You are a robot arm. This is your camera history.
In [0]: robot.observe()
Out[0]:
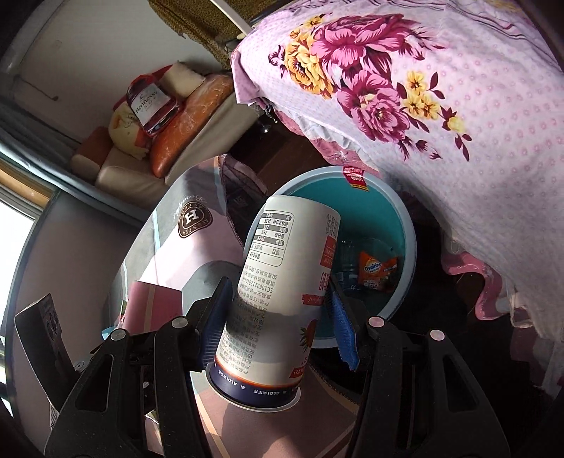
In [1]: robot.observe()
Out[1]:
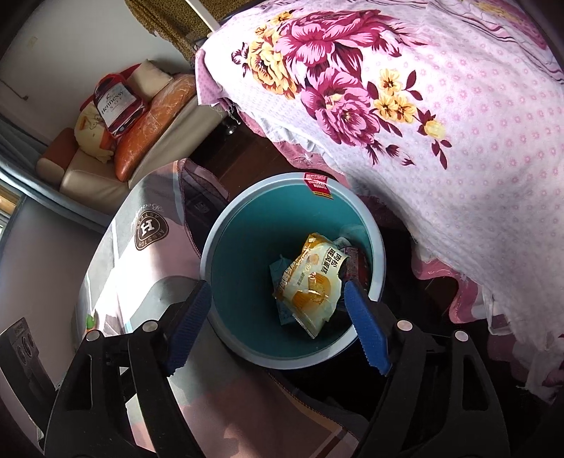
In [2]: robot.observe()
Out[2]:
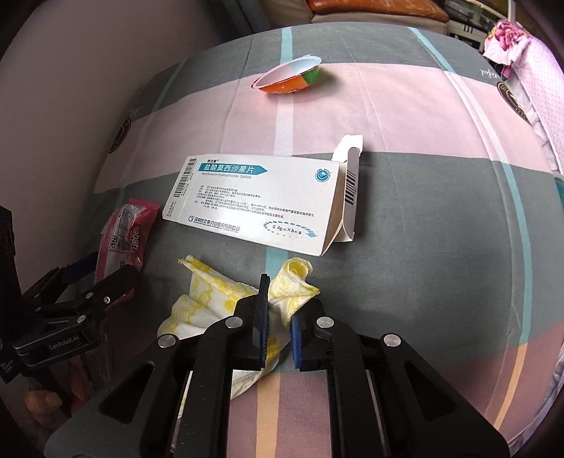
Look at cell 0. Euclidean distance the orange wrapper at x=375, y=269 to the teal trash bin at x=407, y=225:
21.1 cm.
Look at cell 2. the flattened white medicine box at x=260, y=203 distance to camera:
13.3 cm.
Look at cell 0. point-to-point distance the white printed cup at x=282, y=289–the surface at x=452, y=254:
35.9 cm.
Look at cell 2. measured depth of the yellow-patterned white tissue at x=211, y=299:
12.3 cm.
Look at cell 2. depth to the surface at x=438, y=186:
12.5 cm.
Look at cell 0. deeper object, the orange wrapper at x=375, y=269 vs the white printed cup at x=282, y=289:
The orange wrapper.
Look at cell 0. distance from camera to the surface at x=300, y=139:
101.3 cm.
